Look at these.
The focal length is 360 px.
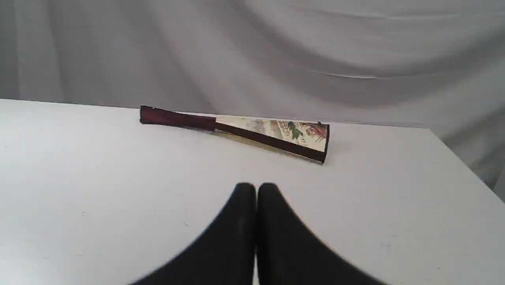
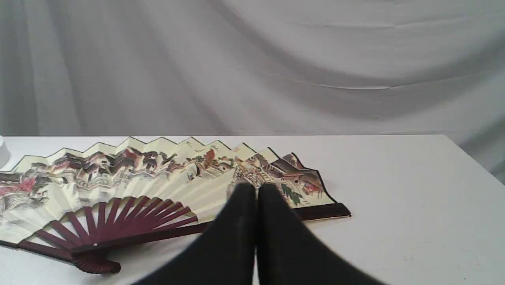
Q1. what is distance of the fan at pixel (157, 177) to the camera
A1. ~54.5 cm

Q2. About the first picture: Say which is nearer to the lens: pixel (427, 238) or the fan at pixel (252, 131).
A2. Pixel (427, 238)

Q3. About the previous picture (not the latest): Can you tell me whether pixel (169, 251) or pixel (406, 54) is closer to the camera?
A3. Pixel (169, 251)

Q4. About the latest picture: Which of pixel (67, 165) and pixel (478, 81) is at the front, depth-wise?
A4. Pixel (67, 165)

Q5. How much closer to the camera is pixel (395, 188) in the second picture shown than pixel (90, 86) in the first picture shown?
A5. 94.8 cm

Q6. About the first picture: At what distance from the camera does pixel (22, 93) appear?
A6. ~144.9 cm

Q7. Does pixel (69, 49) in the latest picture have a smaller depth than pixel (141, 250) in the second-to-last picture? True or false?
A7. False

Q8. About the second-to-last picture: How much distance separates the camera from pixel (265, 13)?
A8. ~140.6 cm

